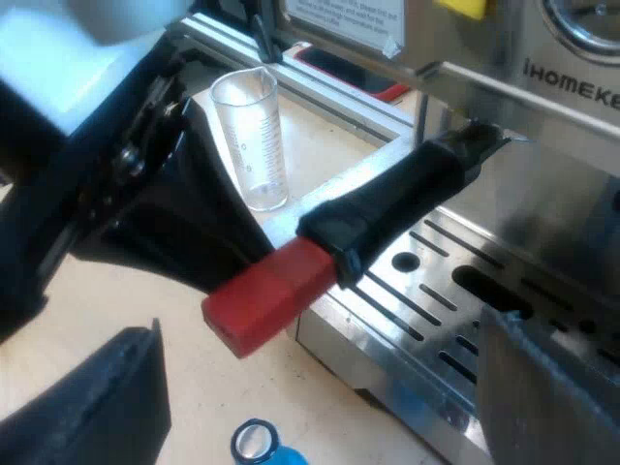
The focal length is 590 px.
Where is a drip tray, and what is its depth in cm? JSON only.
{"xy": [410, 317], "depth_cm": 36.1}
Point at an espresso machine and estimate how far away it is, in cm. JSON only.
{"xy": [466, 362], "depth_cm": 33.4}
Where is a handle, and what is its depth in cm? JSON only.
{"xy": [358, 223], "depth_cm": 25.8}
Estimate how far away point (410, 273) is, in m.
0.386
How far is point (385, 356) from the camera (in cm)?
34.6
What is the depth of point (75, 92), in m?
0.165
